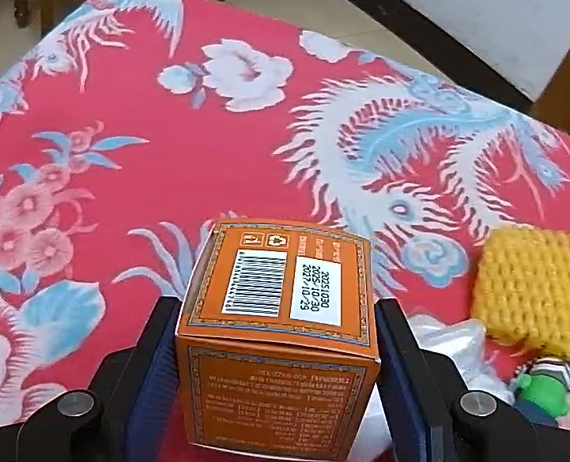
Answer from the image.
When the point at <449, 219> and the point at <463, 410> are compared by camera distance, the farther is the point at <449, 219>.
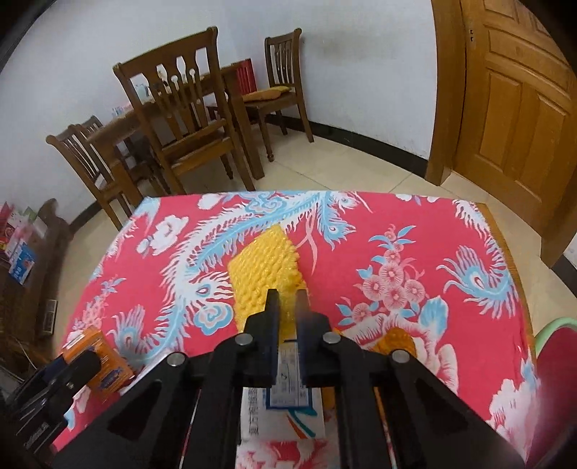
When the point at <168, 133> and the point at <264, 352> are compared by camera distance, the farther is the point at <168, 133>.
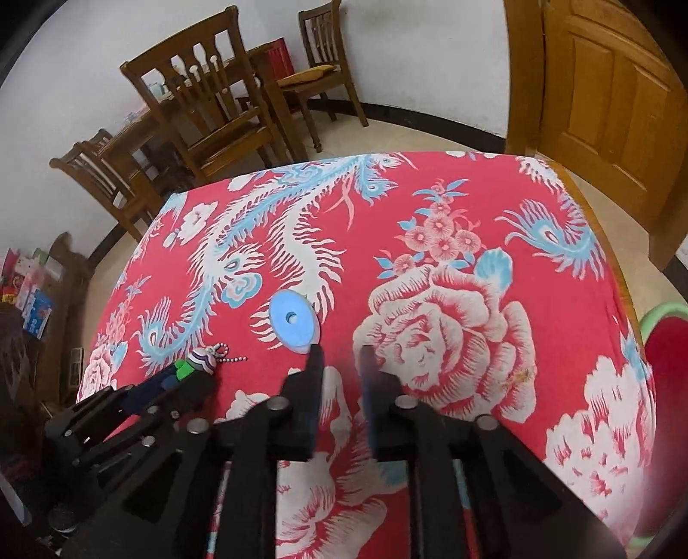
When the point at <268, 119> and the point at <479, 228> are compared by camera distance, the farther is the point at <268, 119>.
